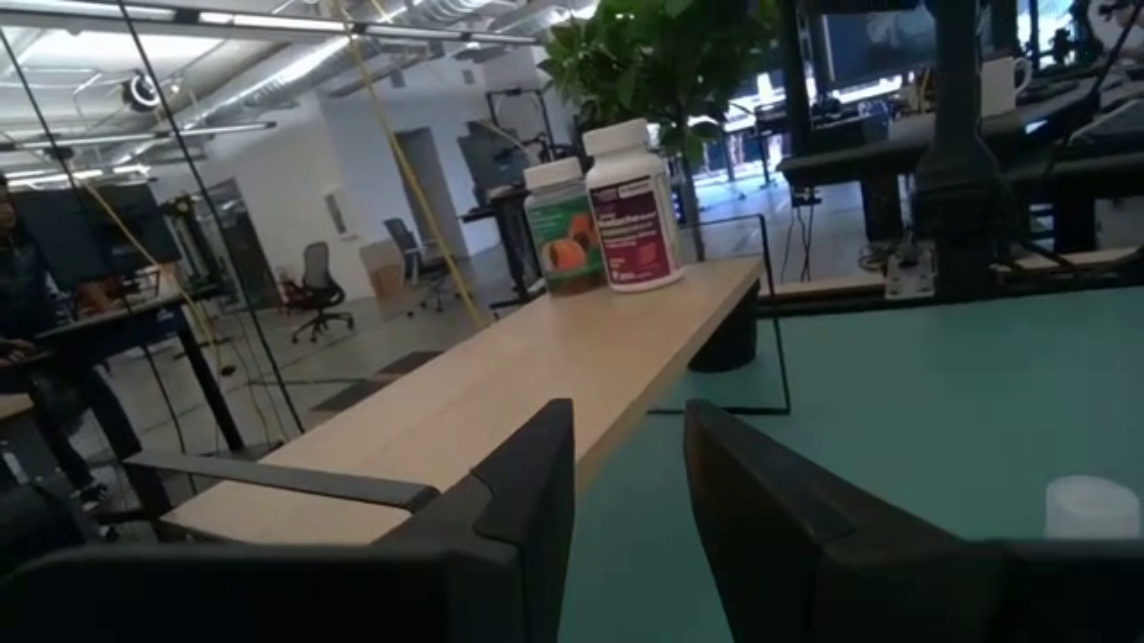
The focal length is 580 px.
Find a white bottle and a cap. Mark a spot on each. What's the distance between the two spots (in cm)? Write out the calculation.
White bottle: pixel (630, 179), depth ≈ 43.5 cm
Cap: pixel (621, 136), depth ≈ 43.8 cm
Gap in the image plane ≈ 3.4 cm
Depth gap = 43.8 - 43.5 = 0.3 cm
Distance = √(gap in the image plane² + depth gap²) = √(3.4² + 0.3²) = 3.4 cm
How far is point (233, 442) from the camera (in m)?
2.939
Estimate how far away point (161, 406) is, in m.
3.337
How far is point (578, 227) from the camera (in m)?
0.492
